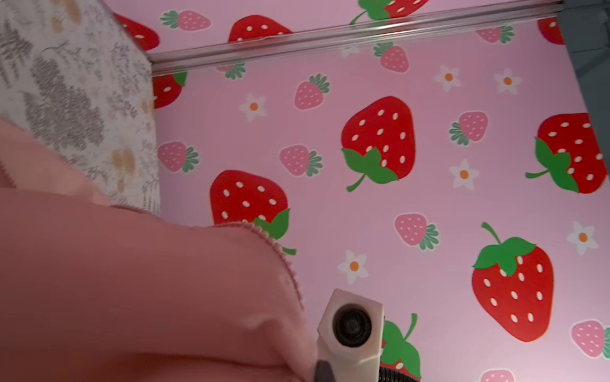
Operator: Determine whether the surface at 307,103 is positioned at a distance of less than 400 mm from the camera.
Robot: no
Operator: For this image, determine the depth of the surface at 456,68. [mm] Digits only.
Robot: 802
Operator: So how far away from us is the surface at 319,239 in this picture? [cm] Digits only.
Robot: 75.7
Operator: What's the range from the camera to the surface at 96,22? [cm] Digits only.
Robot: 54.9
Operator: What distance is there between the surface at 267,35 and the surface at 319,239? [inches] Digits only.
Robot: 17.2
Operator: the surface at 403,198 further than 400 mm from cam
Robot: yes
